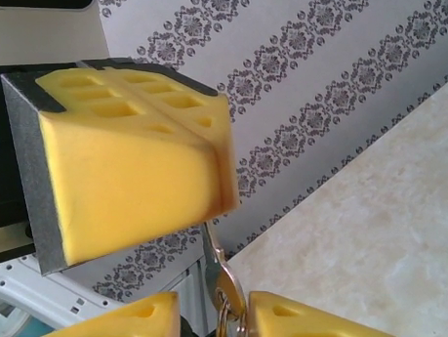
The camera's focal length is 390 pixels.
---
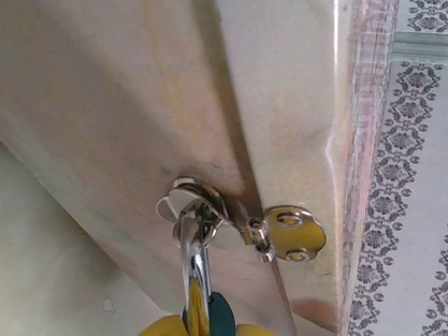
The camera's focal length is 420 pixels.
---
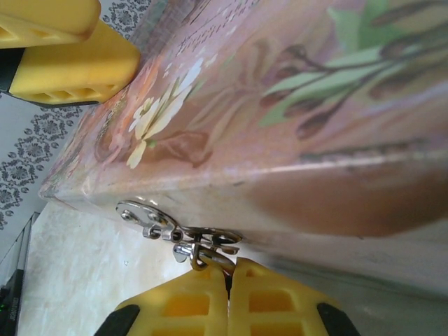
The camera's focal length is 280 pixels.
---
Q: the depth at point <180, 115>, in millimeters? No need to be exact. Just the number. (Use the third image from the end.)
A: 89
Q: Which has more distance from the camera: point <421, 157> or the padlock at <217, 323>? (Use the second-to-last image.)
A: point <421, 157>
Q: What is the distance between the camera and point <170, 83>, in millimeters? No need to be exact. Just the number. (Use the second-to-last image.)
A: 67
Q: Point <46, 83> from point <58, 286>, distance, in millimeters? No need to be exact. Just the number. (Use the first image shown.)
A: 387
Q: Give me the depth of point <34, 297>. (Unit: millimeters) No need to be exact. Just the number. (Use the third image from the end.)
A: 412
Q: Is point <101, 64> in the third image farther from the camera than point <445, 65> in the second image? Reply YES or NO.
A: NO
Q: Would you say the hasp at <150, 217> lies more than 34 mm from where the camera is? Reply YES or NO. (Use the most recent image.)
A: YES
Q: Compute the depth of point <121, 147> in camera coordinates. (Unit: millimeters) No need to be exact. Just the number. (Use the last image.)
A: 89
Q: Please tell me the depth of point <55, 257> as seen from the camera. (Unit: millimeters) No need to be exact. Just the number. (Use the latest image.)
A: 356
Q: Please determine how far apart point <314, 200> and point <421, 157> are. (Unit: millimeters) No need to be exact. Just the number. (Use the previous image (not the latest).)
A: 718
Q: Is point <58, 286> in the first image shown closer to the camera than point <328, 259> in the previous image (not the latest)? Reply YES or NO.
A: NO
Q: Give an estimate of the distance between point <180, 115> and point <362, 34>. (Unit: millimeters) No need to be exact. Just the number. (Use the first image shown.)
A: 668
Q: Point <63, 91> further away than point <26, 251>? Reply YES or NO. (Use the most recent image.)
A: NO
